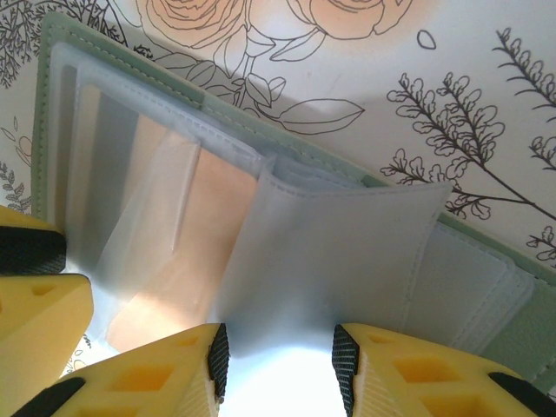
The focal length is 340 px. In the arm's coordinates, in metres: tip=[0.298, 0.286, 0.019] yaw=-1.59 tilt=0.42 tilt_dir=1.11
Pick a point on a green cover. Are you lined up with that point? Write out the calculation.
Green cover: at (526, 345)
Going straight down, the gripper lands at: (286, 335)
Error right in the image ≈ 0.057 m
Error up in the image ≈ 0.006 m (measured parallel to the ground, though from here the point appears below the landing spot)
Image right, in the arm's axes = (cos(yaw), sin(yaw)) = (cos(-1.59), sin(-1.59)) = (-0.019, -1.000)
Image up, in the arm's axes = (-sin(yaw), cos(yaw)) = (1.000, -0.019)
Move = error right × image right + error up × image up = 0.057 × (-0.019, -1.000) + 0.006 × (1.000, -0.019) = (0.005, -0.057) m
New position = tip + move = (0.298, 0.286) + (0.005, -0.057) = (0.303, 0.229) m
Length of the move = √(0.005² + (-0.057)²) = 0.057 m
Lined up (within 0.02 m)? 0.057 ≥ 0.02, so no
